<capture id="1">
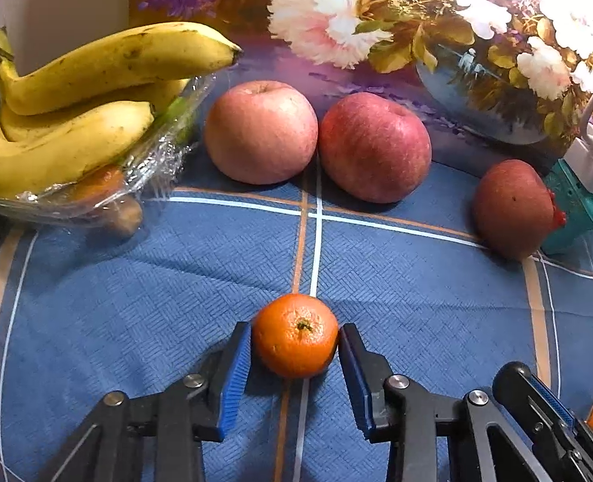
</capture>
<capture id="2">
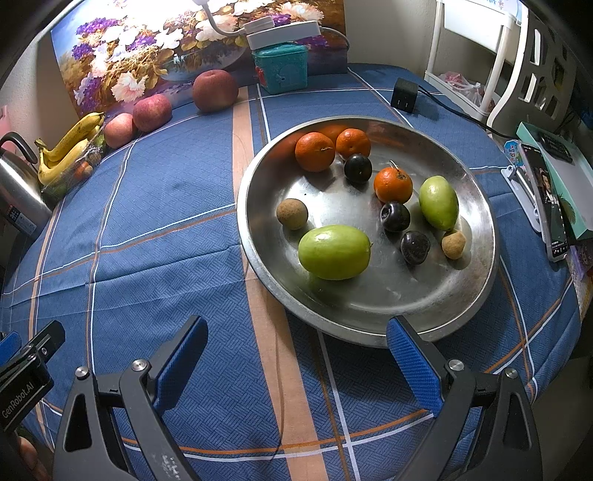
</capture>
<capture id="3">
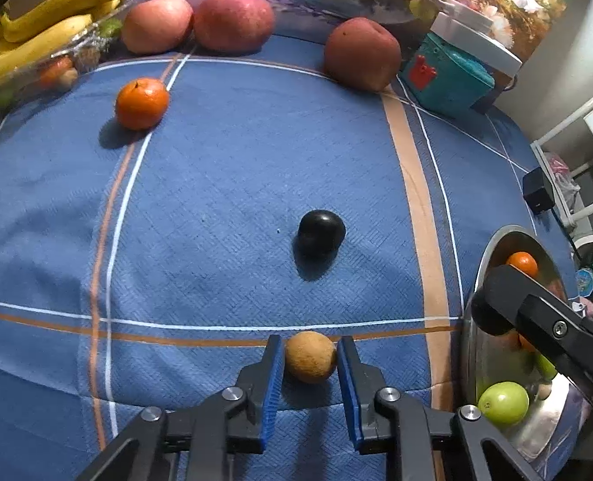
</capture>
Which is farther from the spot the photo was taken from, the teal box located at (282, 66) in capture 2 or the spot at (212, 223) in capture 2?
The teal box located at (282, 66) in capture 2 is deeper.
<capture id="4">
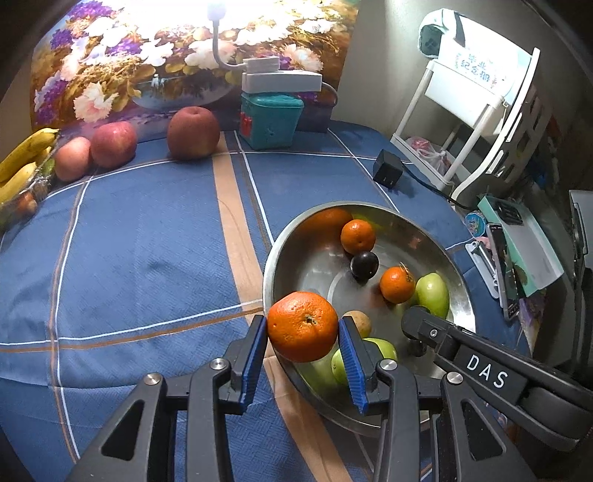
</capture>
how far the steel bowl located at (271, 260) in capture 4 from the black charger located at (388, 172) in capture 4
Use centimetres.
The distance is about 26.2 centimetres.
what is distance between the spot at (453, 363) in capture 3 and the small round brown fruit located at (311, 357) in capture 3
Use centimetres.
Approximately 11.7 centimetres.
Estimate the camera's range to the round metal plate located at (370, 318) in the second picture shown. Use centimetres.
It's 14.9 centimetres away.
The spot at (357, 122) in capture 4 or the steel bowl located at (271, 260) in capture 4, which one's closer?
That would be the steel bowl located at (271, 260) in capture 4.
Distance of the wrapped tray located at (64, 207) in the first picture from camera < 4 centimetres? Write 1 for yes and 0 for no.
0
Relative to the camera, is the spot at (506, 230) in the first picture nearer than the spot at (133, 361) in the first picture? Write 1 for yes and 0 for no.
0
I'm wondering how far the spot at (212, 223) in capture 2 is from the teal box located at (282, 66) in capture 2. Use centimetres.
It comes to 28.1 centimetres.
